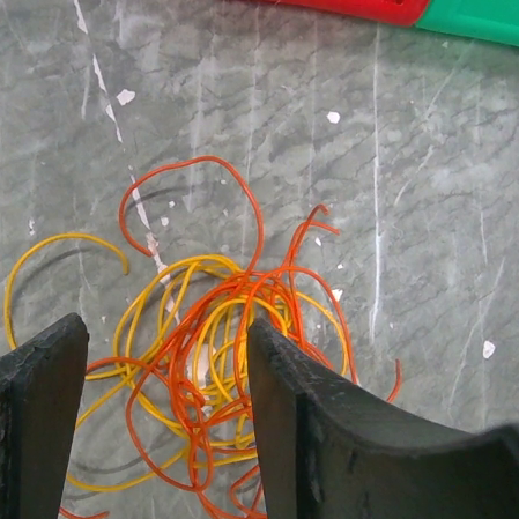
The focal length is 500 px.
How far forward, along the gripper's axis, is the red bin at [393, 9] from the tips of the jaws in m?
0.172 metres.
How much left-right adjustment before the fingers are lined up with the red bin in m?
Right 0.107 metres.
